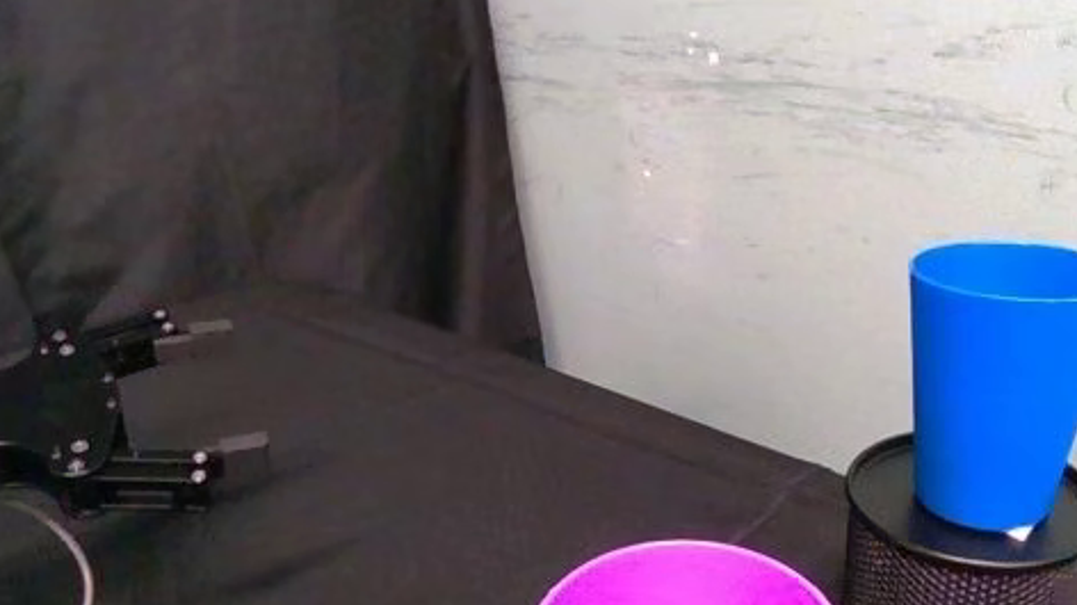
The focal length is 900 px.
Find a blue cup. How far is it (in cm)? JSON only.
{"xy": [1014, 320], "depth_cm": 25.3}
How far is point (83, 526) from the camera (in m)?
0.494
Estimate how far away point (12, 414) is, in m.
0.349
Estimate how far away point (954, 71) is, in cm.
65.0
